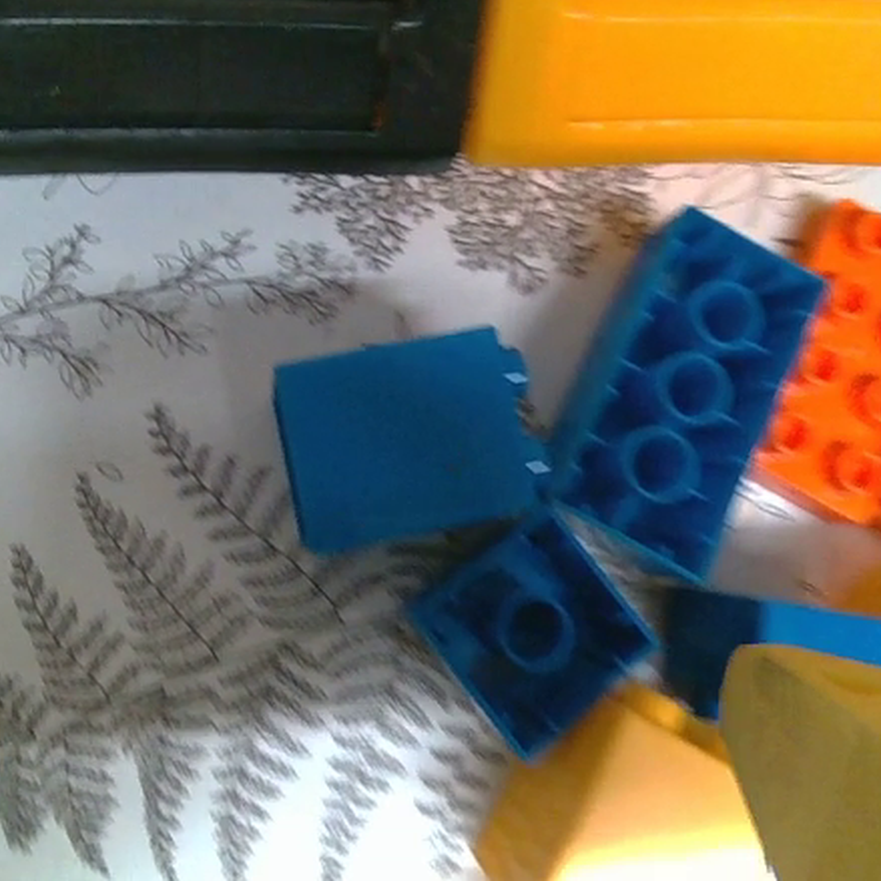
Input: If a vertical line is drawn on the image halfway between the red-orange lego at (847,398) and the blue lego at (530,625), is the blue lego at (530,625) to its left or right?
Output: left
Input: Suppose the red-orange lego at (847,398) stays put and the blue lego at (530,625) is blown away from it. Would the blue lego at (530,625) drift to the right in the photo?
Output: no
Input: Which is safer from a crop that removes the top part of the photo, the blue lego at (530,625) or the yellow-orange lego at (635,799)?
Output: the yellow-orange lego
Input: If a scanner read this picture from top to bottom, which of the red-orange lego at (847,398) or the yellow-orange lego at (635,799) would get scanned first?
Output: the red-orange lego
